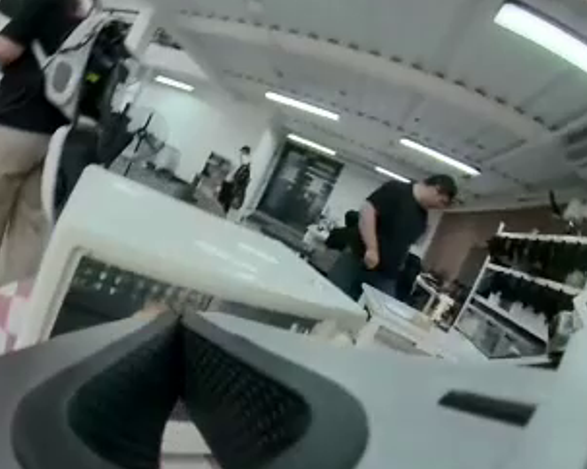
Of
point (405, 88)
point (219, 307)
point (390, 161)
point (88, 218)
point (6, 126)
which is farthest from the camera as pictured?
point (390, 161)

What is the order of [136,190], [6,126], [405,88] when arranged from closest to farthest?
1. [136,190]
2. [6,126]
3. [405,88]

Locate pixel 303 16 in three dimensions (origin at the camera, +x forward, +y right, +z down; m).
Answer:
(2.669, 0.268, -2.256)

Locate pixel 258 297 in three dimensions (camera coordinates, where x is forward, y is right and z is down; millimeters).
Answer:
(334, -36, 71)

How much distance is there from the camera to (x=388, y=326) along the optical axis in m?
1.601

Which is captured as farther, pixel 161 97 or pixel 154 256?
pixel 161 97

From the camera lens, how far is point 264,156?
15.629 ft

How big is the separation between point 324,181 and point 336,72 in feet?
6.311

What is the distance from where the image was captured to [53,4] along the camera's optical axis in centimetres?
50.9

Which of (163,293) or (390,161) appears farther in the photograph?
(390,161)

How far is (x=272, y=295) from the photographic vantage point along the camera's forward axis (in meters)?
0.345

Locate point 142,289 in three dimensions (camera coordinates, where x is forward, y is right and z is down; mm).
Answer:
(251, -137, 58)

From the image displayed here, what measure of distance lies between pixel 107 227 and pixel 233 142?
4.798m

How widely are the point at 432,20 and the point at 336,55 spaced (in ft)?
4.064

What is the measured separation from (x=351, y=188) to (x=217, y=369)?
539.4cm

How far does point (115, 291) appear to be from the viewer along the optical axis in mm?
239

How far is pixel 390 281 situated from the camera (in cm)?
234.1

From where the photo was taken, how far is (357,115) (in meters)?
4.744

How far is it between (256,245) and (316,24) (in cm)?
321.1

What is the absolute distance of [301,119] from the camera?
193.09 inches

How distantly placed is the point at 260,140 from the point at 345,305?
4.623 meters

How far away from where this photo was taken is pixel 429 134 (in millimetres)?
4533

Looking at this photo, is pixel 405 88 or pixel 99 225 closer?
pixel 99 225
